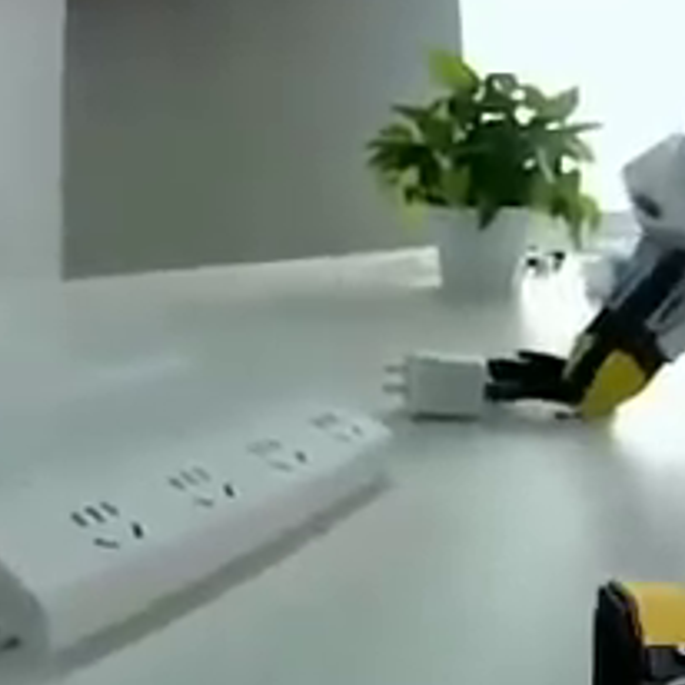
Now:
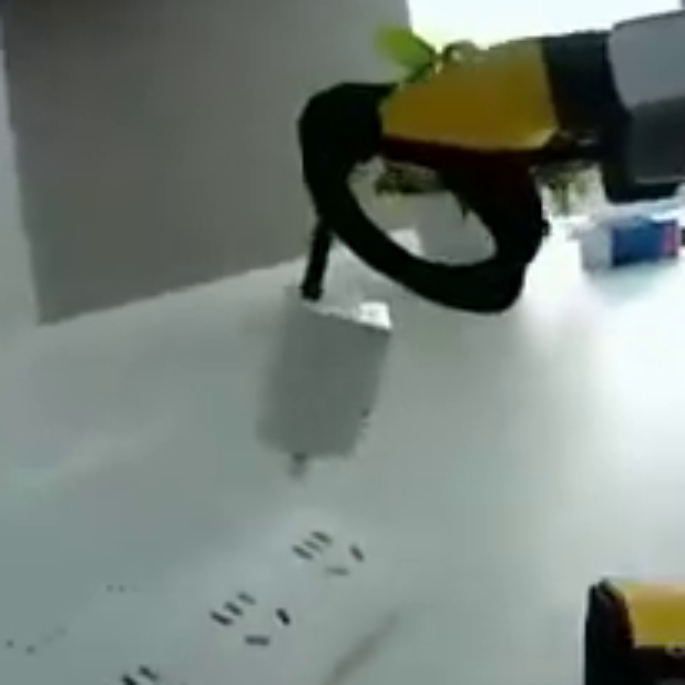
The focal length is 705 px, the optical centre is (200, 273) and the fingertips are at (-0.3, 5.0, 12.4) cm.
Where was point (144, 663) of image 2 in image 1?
[197, 465]
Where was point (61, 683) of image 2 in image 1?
[138, 469]
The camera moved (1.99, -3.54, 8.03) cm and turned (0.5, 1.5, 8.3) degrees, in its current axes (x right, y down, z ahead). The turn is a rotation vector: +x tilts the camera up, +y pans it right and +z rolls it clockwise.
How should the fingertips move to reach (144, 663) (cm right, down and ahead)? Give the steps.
Match in image 1: (197, 465)
Lens distortion: too large to triangulate
Depth ≈ 17.6 cm
Right of the camera ≈ -1.6 cm
Down from the camera ≈ 11.0 cm
Offset = (right, down, depth) − fingertips = (-1.6, 11.0, 17.6) − (-0.3, 5.0, 12.4) = (-1.3, 6.0, 5.2) cm
Between the fingers? no
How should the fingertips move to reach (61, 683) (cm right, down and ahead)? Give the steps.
Match in image 1: (138, 469)
Lens distortion: too large to triangulate
Depth ≈ 16.7 cm
Right of the camera ≈ -3.8 cm
Down from the camera ≈ 11.2 cm
Offset = (right, down, depth) − fingertips = (-3.8, 11.2, 16.7) − (-0.3, 5.0, 12.4) = (-3.5, 6.2, 4.3) cm
Between the fingers? no
